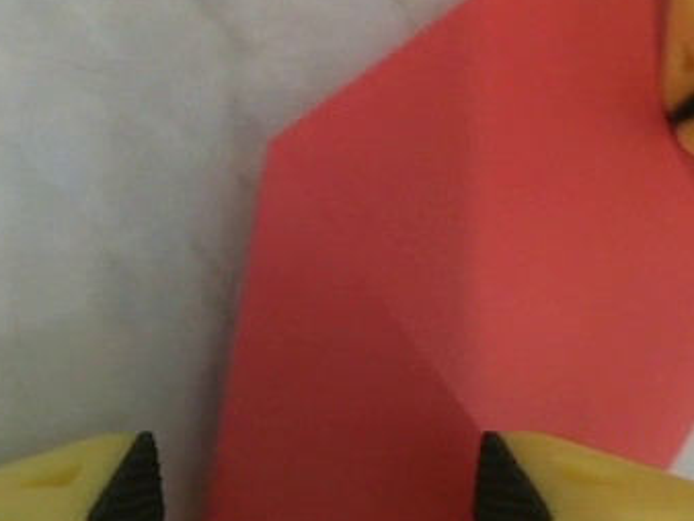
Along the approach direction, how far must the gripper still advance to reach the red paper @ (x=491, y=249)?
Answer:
Approx. 4.3 centimeters
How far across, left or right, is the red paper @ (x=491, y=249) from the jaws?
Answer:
2.8 centimeters to the right
